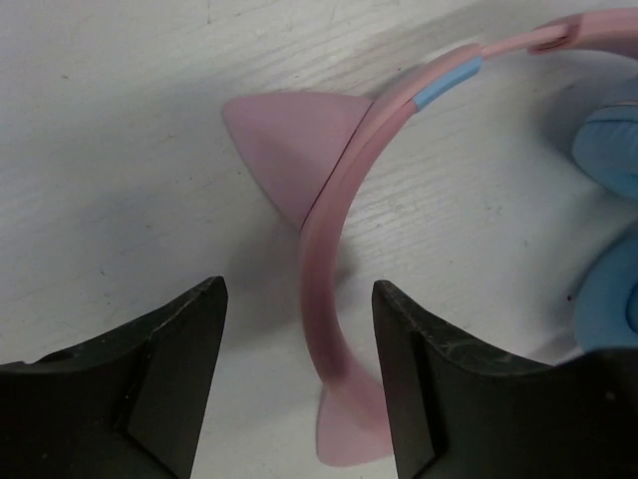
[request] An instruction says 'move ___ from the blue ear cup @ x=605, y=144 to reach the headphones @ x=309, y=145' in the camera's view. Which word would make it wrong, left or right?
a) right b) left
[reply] a)
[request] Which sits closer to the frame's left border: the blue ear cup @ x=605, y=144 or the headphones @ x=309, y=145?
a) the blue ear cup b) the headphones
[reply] b)
